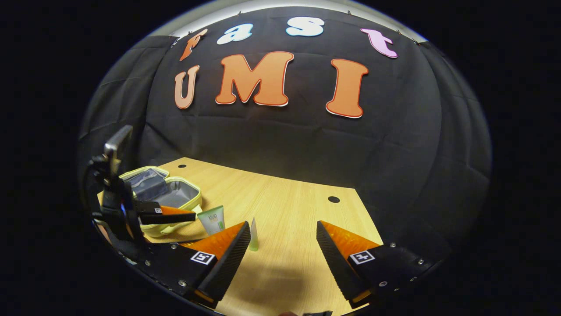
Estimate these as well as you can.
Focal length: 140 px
Prompt: Where along the depth axis is the point at (253, 190), counting from the camera? Answer in cm.
Response: 54.7

Prompt: How far from the point at (253, 190) is the point at (264, 88)? Answer in cm.
Response: 47.7

Prompt: Which one is less deep in the scene, the point at (264, 88) or the point at (312, 69)?
Response: point at (312, 69)

Prompt: What distance separates the point at (207, 118) from the camera? Answer in cm.
Response: 62.2

Prompt: Which one is more distant from the lens: the point at (331, 102) or the point at (234, 227)?
Response: point at (331, 102)

Prompt: How far back from the lens is the point at (249, 211)? Answer in cm.
Response: 42.4

